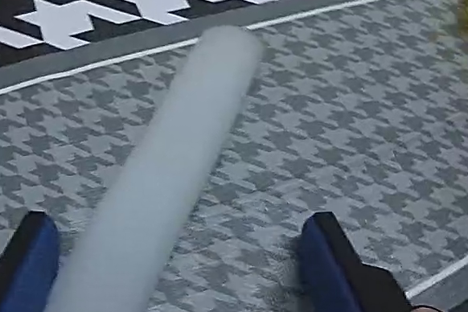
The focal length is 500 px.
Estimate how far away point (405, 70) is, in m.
0.164
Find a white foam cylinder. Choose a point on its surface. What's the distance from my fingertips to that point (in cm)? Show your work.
Where the fingertips would meet: at (177, 220), depth ≈ 13.1 cm
White foam cylinder: at (109, 275), depth ≈ 11.1 cm
Ahead = object depth − fingertip depth = 11.1 − 13.1 = -2.0 cm
Right of the fingertips ≈ -1.6 cm
Down from the fingertips ≈ 0.9 cm
Straight-line distance = √(ahead² + right² + down²) = √((-2.0)² + (-1.6)² + 0.9²) = 2.7 cm
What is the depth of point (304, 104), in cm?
15.4
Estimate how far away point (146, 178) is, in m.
0.126
